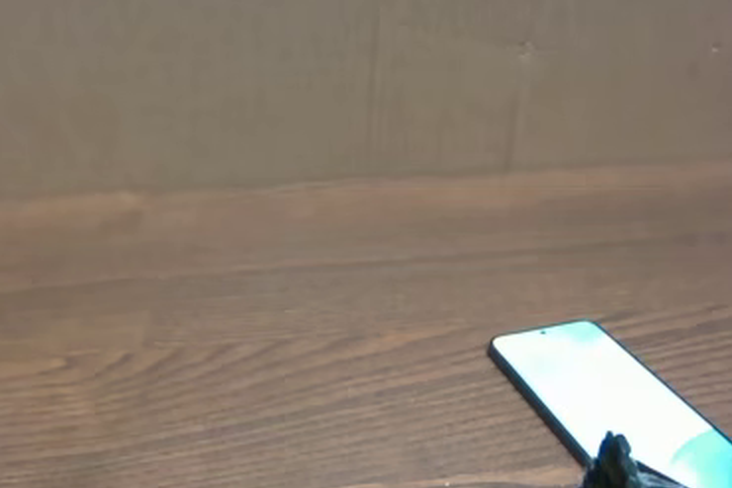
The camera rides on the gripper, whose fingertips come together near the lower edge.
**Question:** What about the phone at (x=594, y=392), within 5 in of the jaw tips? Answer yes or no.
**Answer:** no

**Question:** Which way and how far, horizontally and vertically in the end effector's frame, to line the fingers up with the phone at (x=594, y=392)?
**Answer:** 6.6 in to the right; 5.9 in down

